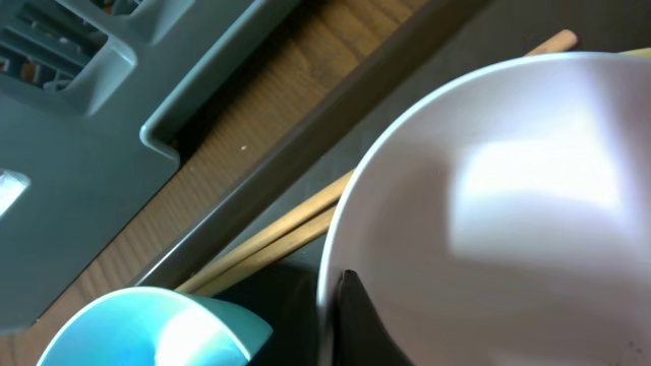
**Question:** Given pixel [35, 205] and pixel [69, 246], return the one farther from the camera. Use a full sentence.
**Answer:** For pixel [35, 205] versus pixel [69, 246], the deeper object is pixel [69, 246].

**Question:** Distance of pixel [348, 19] from the lens? No need to be exact. Use a full sentence.
**Answer:** Relative to the camera, pixel [348, 19] sits at a depth of 17 cm.

**Question:** Is it pixel [255, 68] or pixel [96, 337] that's closer to the camera? Use a full sentence.
**Answer:** Between pixel [255, 68] and pixel [96, 337], the lens is nearest to pixel [96, 337].

**Question:** Find out if pixel [261, 292] is farther than 9 cm from the camera
(Y/N)
**Answer:** Y.

**Question:** Could you estimate how far pixel [77, 231] is from the camera? No need to be exact. Use a full sentence.
**Answer:** Pixel [77, 231] is at a depth of 17 cm.

**Question:** If you measured straight from pixel [96, 337] to pixel [35, 205] with a ruler, what would you get? No need to be exact. Use a full sentence.
**Answer:** Between pixel [96, 337] and pixel [35, 205], the distance is 7 cm.

